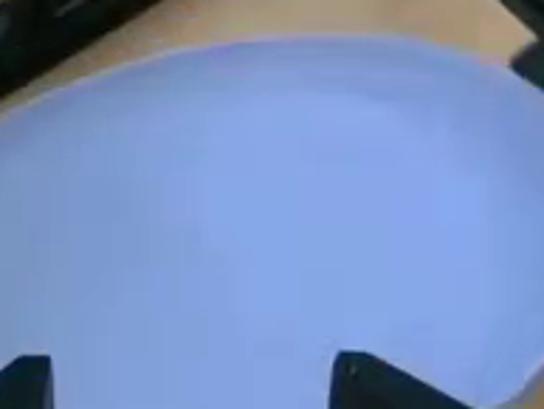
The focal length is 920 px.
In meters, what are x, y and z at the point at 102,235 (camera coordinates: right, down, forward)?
(-0.063, 0.011, 0.333)

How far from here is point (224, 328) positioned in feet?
0.97

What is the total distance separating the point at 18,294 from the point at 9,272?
11mm

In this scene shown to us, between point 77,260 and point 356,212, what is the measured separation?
0.329 ft

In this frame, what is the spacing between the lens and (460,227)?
0.985 ft

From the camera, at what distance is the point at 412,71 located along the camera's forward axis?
34.3 centimetres

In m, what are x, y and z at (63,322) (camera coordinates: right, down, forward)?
(-0.073, 0.041, 0.309)

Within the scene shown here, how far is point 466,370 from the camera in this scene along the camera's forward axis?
0.26 metres

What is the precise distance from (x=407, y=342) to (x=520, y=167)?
71mm

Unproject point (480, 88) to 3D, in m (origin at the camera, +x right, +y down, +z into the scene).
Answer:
(0.069, -0.039, 0.329)

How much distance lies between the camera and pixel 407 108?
33.8 cm

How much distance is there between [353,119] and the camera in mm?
342

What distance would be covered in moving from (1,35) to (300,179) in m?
0.29

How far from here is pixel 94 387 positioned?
281mm

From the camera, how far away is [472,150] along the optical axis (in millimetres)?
319

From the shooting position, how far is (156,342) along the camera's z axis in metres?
0.29
